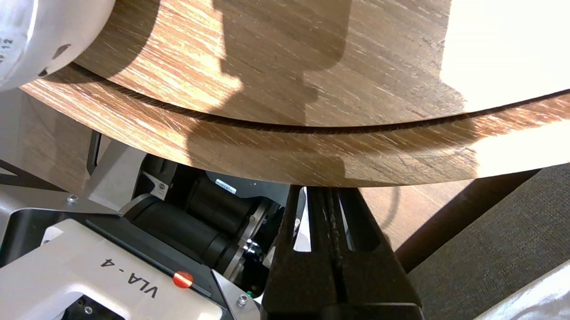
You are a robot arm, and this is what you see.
Prompt: Give me the depth of the surface at <142, 58>.
Response: approximately 11.3 centimetres

